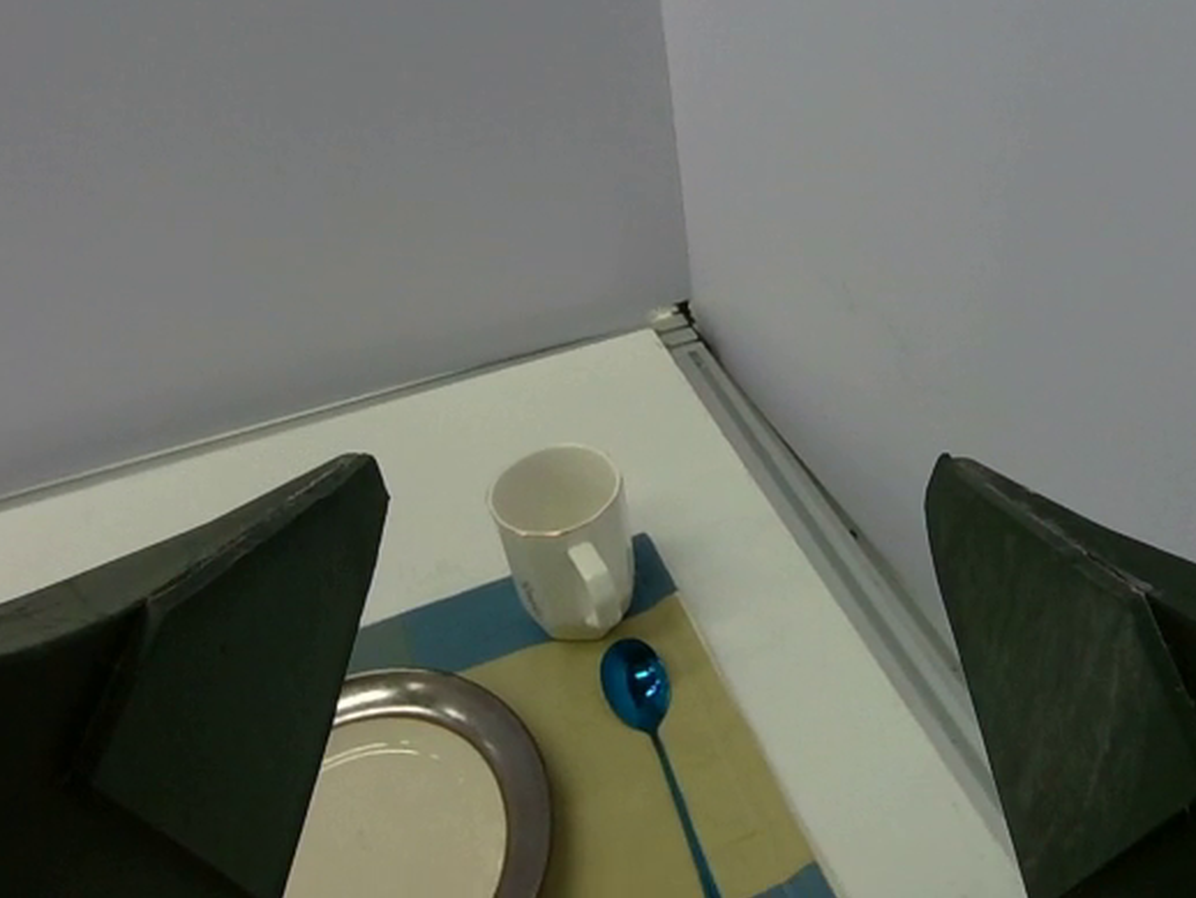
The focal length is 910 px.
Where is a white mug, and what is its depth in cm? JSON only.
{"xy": [555, 504], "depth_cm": 58.6}
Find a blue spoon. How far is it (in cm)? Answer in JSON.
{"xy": [633, 672], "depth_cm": 55.0}
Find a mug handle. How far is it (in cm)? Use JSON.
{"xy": [601, 601], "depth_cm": 52.7}
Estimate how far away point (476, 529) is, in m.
0.692
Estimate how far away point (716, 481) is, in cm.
70.3
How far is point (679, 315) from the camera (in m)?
0.943
